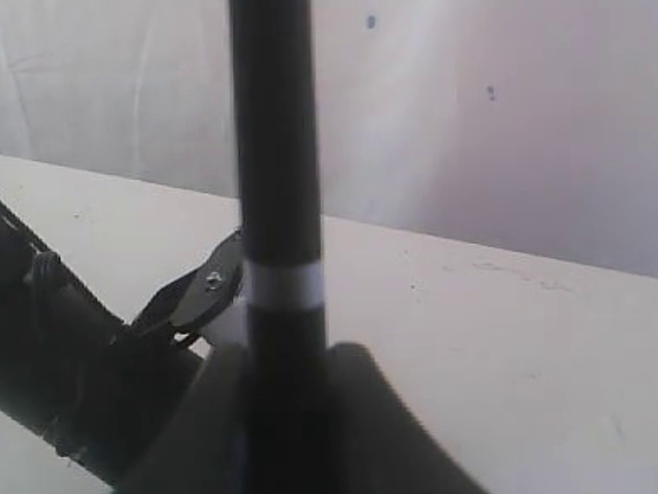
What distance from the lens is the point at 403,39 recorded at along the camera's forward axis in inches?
27.31

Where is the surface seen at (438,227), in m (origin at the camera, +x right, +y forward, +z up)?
(0.099, 0.756, 0.018)

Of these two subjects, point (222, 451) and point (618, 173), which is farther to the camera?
point (618, 173)

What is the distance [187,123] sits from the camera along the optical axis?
862 mm

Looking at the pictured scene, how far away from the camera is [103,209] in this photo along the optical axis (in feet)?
2.469

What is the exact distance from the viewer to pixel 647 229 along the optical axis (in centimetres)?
67.6

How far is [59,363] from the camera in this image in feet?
1.095

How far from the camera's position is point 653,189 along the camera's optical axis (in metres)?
0.657

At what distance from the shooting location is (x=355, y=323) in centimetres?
57.9

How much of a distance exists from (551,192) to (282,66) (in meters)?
0.631

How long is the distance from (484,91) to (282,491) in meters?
0.610

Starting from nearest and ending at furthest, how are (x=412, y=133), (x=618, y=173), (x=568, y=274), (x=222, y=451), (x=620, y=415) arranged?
(x=222, y=451)
(x=620, y=415)
(x=568, y=274)
(x=618, y=173)
(x=412, y=133)

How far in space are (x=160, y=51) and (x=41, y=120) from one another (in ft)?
0.737

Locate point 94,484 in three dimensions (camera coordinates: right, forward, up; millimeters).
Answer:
(-130, 464, -131)

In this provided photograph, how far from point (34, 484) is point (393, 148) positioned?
1.377 ft

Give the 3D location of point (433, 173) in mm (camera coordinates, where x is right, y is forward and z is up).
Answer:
(92, 732, 65)

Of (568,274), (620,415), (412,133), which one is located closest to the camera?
(620,415)

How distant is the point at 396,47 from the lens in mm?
701

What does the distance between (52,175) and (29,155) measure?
0.702ft

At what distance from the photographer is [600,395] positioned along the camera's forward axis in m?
0.507

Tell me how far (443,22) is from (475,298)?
229 millimetres

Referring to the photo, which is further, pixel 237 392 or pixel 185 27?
pixel 185 27

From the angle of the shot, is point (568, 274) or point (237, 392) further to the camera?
point (568, 274)
